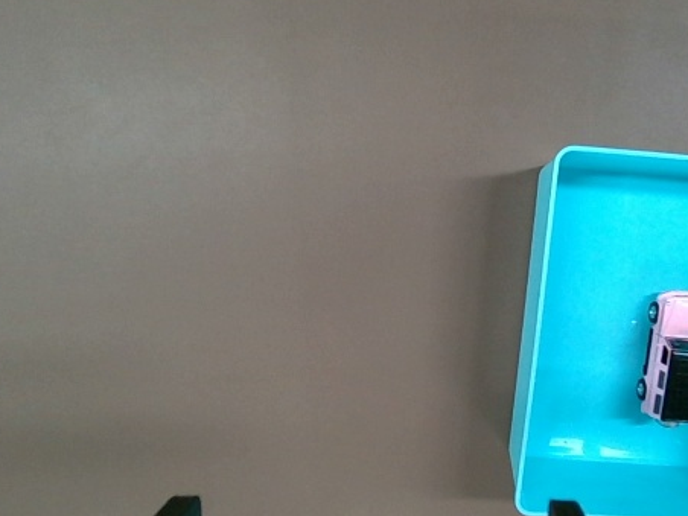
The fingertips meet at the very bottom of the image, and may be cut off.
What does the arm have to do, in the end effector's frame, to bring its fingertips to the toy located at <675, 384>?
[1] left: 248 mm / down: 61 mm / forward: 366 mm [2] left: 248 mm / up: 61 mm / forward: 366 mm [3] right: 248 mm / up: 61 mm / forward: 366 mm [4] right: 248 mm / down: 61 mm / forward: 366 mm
[4]

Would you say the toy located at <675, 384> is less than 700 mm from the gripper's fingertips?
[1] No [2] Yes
[2]

